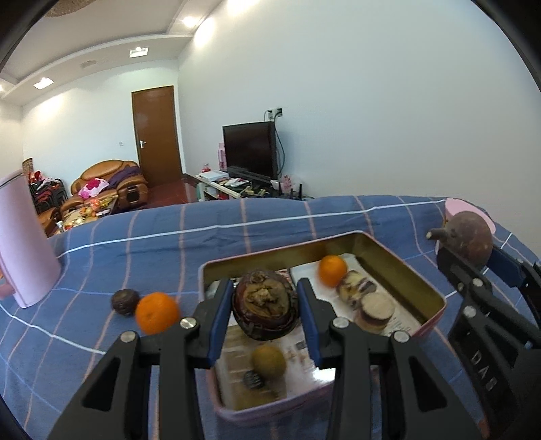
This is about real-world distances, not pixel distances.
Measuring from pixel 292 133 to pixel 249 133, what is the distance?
0.377m

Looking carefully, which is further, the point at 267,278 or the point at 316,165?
the point at 316,165

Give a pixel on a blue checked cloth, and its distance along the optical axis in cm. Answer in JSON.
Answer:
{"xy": [271, 223], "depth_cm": 27.8}

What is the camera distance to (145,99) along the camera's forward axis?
295.1 cm

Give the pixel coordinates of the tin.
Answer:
(416,271)

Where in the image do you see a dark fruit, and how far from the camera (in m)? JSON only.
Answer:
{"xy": [124, 302], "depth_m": 0.181}

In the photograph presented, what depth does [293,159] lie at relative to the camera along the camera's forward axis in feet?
4.843

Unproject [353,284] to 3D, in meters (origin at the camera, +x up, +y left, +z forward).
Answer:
(-0.052, -0.087, 0.184)

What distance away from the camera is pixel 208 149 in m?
2.720

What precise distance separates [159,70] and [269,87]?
3.326 metres

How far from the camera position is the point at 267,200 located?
0.990ft

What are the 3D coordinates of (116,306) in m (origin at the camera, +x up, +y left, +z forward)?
(-0.084, 0.165, 0.177)

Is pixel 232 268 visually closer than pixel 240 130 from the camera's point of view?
Yes

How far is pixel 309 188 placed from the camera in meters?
1.434

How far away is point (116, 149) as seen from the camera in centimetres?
297.8

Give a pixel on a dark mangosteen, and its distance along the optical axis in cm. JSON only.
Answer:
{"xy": [264, 310], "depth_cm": 9.9}

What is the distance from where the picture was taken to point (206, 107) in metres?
2.394

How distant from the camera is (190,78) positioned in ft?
8.461

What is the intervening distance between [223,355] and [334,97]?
52.61 inches

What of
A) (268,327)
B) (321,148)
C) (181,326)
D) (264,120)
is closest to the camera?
(181,326)

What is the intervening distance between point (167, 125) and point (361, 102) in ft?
12.577

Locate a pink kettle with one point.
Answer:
(24, 244)
